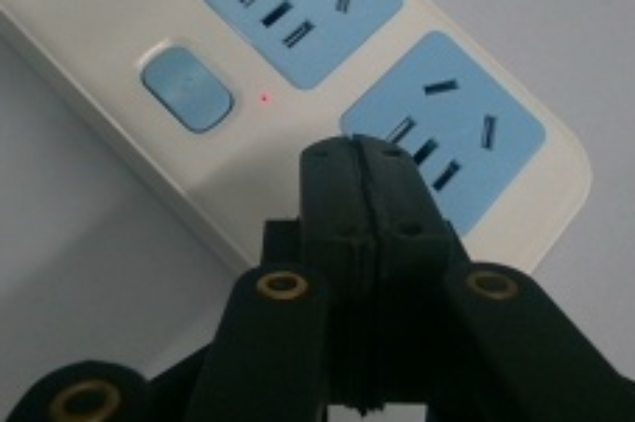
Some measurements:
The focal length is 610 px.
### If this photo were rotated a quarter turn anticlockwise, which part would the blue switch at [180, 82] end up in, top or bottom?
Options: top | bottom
bottom

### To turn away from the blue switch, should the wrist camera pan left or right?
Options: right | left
right

